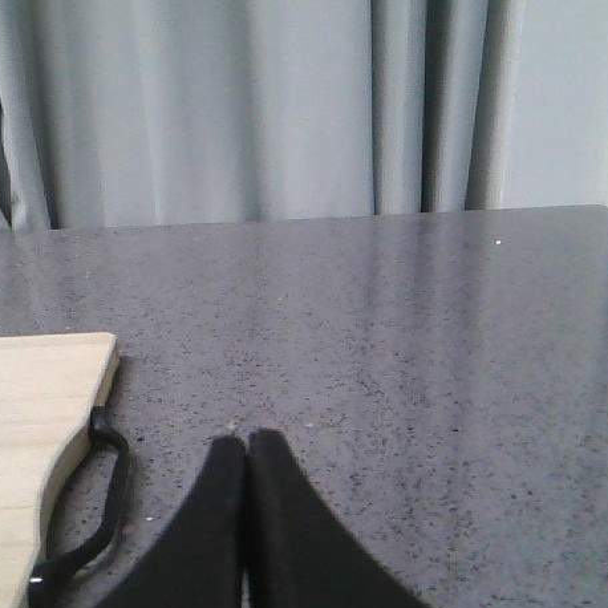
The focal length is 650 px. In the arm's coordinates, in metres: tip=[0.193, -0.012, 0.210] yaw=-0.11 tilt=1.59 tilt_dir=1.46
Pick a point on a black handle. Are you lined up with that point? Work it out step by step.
Black handle: pixel (93, 513)
Spot straight below the gripper: below the picture
Error right in the picture: about -0.069 m
Error up in the picture: about 0.119 m
Picture right, in the arm's axes = (cos(yaw), sin(yaw)) = (cos(-0.11), sin(-0.11)) = (0.994, -0.110)
Picture up, in the arm's axes = (-sin(yaw), cos(yaw)) = (0.110, 0.994)
Move = error right * picture right + error up * picture up = -0.069 * (0.994, -0.110) + 0.119 * (0.110, 0.994) = (-0.055, 0.126) m
Target = tip + move = (0.193, -0.012) + (-0.055, 0.126) = (0.138, 0.114) m
Distance to move = sqrt((-0.055)^2 + 0.126^2) = 0.137 m
Lined up (within 0.02 m)? 0.137 >= 0.02, so no
